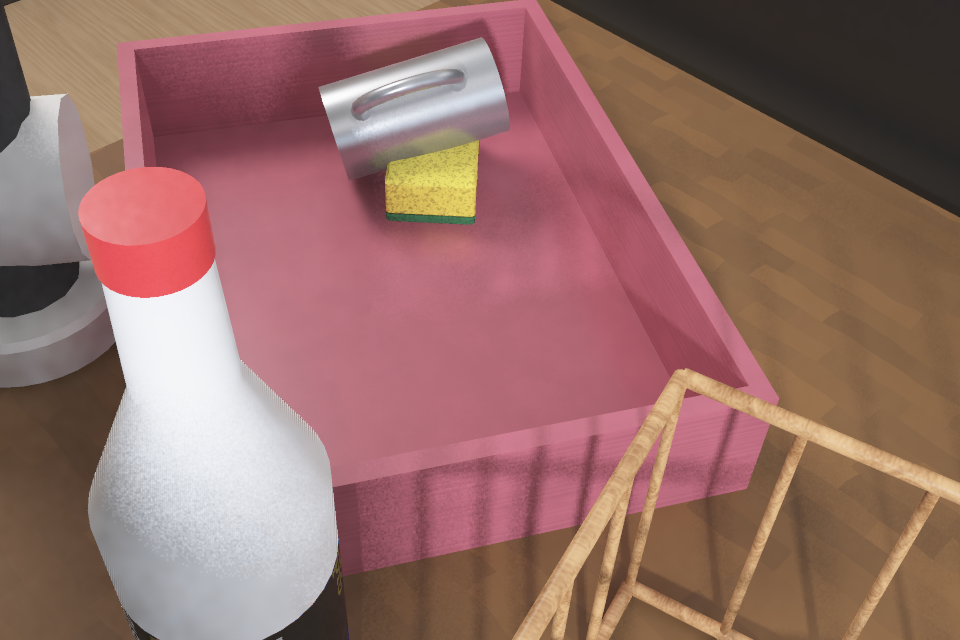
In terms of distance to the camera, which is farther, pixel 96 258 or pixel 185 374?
pixel 185 374

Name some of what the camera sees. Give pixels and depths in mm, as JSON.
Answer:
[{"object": "mug", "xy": [418, 116], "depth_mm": 689}]

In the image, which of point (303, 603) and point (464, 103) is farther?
point (464, 103)

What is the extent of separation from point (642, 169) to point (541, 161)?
0.074 metres

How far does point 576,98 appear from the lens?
704mm

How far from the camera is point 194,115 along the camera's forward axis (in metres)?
0.770

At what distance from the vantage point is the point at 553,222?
0.721m

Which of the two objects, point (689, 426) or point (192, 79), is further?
point (192, 79)

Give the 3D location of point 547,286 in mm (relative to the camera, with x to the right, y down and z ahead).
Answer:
(43, -21, 677)

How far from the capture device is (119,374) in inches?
24.27

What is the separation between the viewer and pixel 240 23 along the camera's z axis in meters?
2.101

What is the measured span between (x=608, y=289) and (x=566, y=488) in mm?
186

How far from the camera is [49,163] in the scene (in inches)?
21.14

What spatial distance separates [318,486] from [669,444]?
168mm

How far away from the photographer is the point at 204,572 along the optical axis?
31.1 cm

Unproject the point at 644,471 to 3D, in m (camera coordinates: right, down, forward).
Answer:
(0.083, 0.076, 0.535)

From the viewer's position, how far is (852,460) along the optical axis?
0.591 meters

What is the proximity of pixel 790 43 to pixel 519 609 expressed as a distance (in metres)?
0.519
